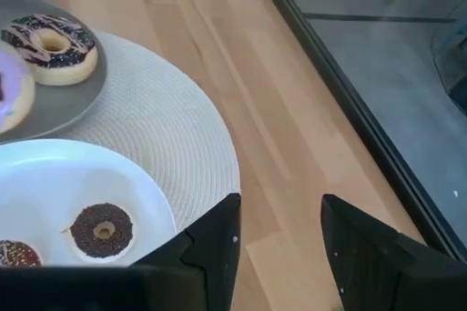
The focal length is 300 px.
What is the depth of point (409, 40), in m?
2.542
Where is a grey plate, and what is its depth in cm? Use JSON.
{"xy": [63, 103], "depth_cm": 29.1}
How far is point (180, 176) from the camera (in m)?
0.309
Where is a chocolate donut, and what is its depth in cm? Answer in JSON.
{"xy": [102, 228], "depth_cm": 23.9}
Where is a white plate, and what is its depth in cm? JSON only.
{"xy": [36, 180], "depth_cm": 25.3}
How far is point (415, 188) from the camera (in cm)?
41.4
